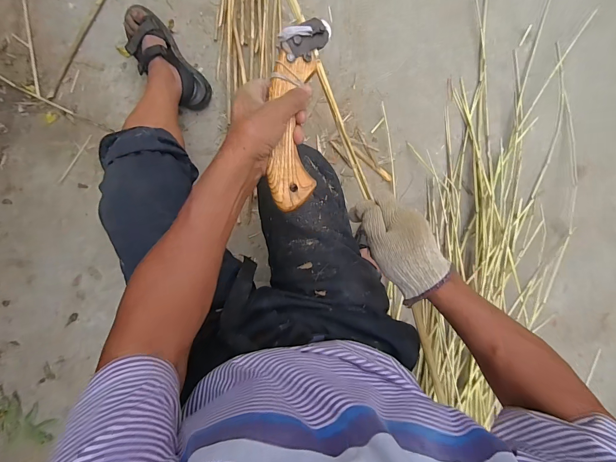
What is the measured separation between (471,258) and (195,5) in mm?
1037

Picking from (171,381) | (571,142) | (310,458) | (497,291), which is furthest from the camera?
(571,142)

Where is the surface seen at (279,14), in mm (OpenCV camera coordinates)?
(-78, -591, 865)

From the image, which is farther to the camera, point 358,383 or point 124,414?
point 358,383

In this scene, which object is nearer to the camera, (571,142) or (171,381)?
(171,381)

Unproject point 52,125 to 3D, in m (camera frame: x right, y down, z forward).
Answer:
(-0.671, -0.278, 0.851)

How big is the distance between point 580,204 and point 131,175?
1.260 metres

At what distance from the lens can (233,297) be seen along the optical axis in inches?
19.39

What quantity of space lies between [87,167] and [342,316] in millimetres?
809

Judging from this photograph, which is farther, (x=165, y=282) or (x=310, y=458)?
(x=165, y=282)

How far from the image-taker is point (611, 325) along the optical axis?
0.989 meters

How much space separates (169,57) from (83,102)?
0.296 m

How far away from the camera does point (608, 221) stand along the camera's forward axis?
1.004 m

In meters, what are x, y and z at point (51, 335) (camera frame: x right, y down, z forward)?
(-0.695, 0.281, 0.895)

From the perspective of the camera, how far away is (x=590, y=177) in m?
1.000

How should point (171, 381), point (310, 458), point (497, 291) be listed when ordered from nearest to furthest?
point (310, 458)
point (171, 381)
point (497, 291)

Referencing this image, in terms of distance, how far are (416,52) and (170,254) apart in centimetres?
91.8

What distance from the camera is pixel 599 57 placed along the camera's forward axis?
3.038 feet

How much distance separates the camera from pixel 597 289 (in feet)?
3.286

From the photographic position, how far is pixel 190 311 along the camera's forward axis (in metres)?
0.339

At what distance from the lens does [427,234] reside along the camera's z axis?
0.392m

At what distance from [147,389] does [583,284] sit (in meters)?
1.218

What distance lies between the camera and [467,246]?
0.927m
